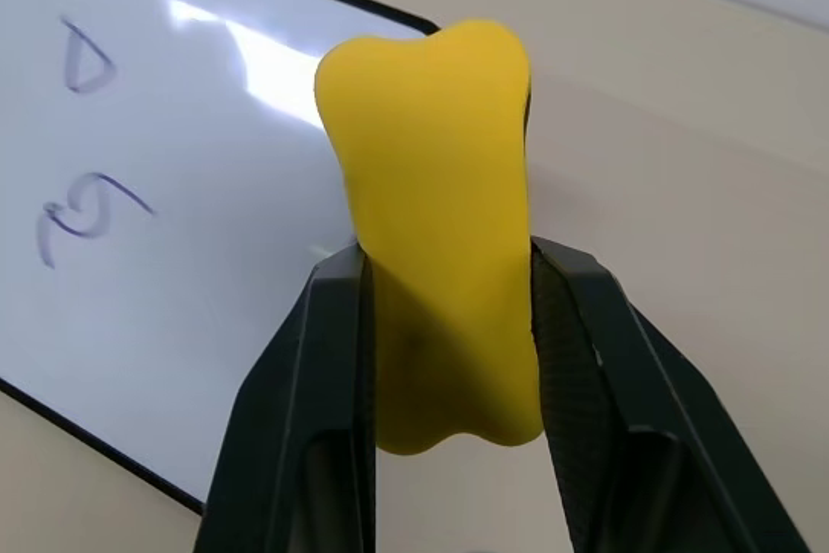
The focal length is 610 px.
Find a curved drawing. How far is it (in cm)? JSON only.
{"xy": [52, 217], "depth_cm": 24.7}
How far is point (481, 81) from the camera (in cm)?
9.0
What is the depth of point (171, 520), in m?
0.226
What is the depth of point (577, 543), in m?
0.074
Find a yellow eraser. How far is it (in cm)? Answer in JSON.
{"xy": [422, 113], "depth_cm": 8.9}
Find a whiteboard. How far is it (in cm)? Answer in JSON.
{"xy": [127, 205], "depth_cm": 24.1}
